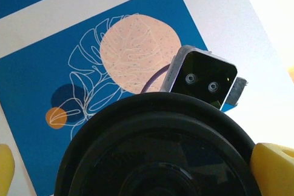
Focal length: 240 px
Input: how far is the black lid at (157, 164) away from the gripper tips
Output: The fingertips are 0.6 inches from the black lid at (157, 164).
